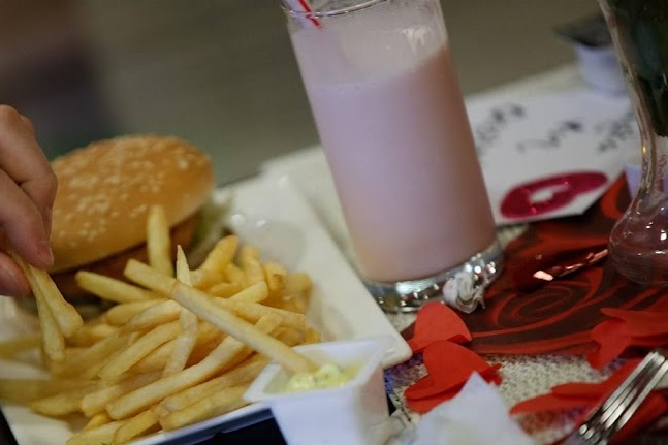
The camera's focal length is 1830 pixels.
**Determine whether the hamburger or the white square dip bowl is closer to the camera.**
the white square dip bowl

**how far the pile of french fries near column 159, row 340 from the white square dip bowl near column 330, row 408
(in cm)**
roughly 11.6 centimeters

